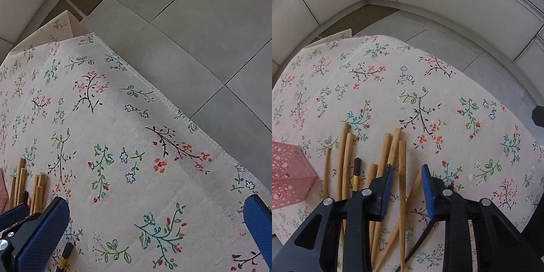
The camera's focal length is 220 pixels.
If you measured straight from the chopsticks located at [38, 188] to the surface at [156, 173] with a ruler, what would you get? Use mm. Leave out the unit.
161
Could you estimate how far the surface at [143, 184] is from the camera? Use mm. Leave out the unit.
167
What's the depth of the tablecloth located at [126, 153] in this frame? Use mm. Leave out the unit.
182
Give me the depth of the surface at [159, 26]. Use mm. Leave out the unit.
524
